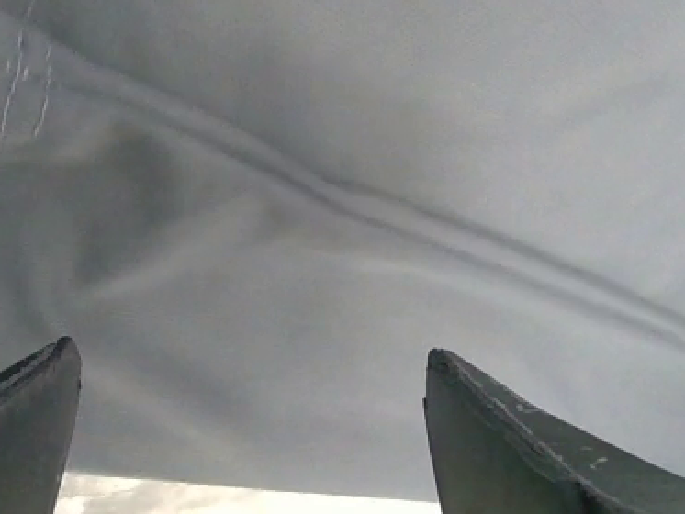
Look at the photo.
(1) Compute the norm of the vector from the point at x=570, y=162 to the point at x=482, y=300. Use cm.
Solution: ~5.1 cm.
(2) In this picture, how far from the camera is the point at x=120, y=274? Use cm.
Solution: ~17.4 cm.
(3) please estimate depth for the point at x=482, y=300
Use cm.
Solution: ~24.0 cm.
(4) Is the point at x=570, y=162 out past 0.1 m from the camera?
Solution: Yes.
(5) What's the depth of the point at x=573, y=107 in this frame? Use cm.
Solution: ~21.0 cm.
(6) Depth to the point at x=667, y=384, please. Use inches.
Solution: ~12.9 in.
